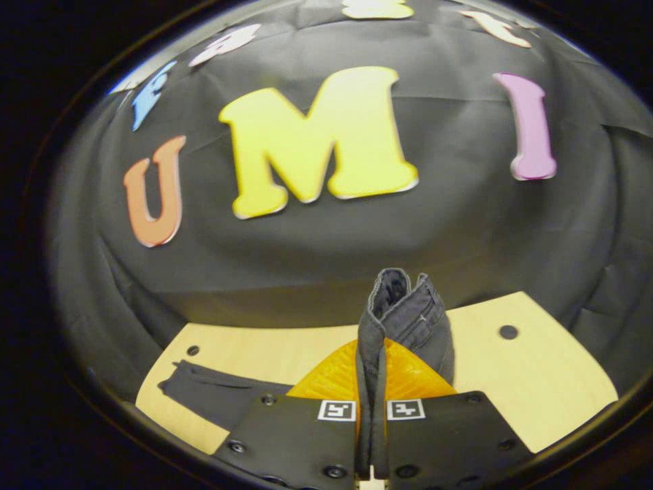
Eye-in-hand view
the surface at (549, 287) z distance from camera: 41 centimeters
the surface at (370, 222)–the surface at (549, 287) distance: 65 centimeters
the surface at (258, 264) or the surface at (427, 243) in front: the surface at (427, 243)
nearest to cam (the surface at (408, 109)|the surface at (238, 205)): the surface at (408, 109)
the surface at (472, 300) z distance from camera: 49 centimeters
